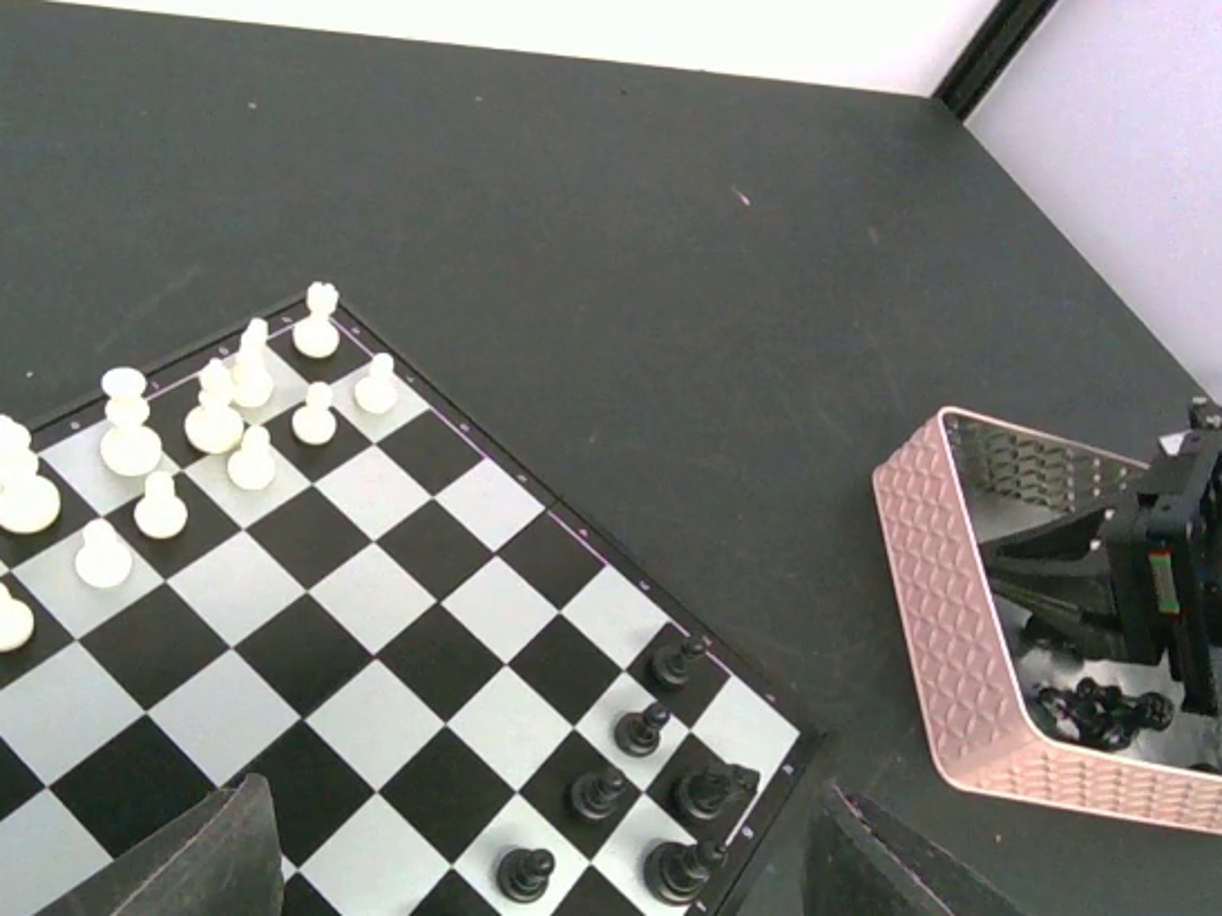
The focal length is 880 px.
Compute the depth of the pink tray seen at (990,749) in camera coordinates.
I'd say 32.9 centimeters.
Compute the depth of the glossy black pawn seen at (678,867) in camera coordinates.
I'd say 27.0 centimeters.
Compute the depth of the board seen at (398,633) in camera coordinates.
I'd say 29.6 centimeters.
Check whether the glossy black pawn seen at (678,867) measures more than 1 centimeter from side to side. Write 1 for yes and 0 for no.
1
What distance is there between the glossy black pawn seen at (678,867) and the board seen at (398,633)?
roughly 11.7 centimeters
